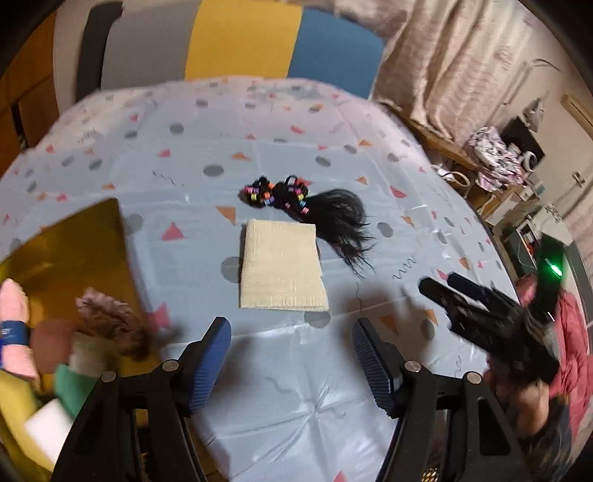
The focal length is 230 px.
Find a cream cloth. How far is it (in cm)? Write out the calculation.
Pixel: (281, 275)
Edges: (243, 263), (320, 267)
Size in pixels = √((320 - 243)² + (267 - 263)²) = 77 px
Real size ≈ 8.5 cm
Depth = focal length × real size / size in pixels = 230 × 8.5 / 77 = 25.4 cm
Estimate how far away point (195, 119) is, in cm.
38.2
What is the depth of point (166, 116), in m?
0.36
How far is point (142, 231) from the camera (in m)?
0.22
